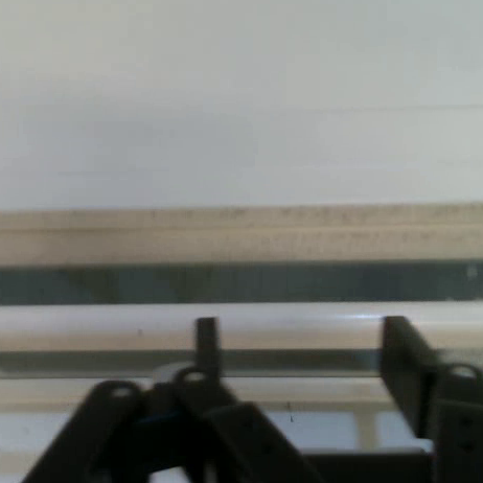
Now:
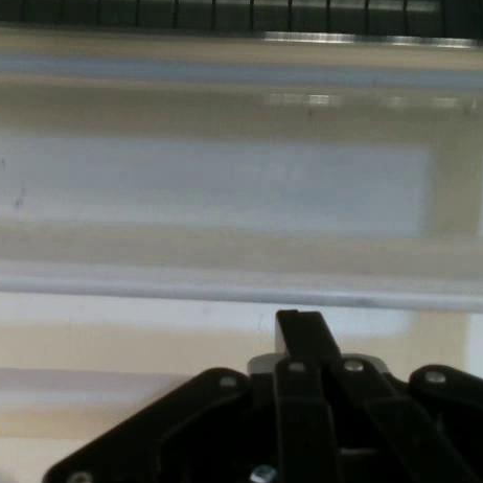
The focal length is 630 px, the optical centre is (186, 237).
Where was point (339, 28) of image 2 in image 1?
[304, 363]
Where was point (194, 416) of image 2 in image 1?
on the gripper
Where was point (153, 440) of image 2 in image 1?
on the gripper
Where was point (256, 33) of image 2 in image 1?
[243, 370]
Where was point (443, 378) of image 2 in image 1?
on the gripper
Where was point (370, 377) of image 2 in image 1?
on the gripper
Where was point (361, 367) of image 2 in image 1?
on the gripper
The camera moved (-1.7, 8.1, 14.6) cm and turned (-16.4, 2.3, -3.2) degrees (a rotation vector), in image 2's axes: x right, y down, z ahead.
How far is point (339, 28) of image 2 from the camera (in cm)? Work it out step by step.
Same point in image 1: (304, 363)
Lens distortion: small
With the camera's turn undone = (304, 363) rotated by (16.4, -2.3, 3.2) degrees = (274, 186)
Disparity in y = 186 - 28 = 158 px
Pixels from centre = 186 - 237 = -51 px
Depth = (focal length · move down - pixels from centre · move ahead) / disparity = (630 · 8.1 - (-51) · 14.6) / 158 = (5103 - (-744.6)) / 158 = 5847.6 / 158 = 37.0 cm
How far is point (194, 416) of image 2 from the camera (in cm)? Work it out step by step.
Same point in image 1: it moves with the camera, so can't triangulate
Depth by eye ≈ 11.9 cm
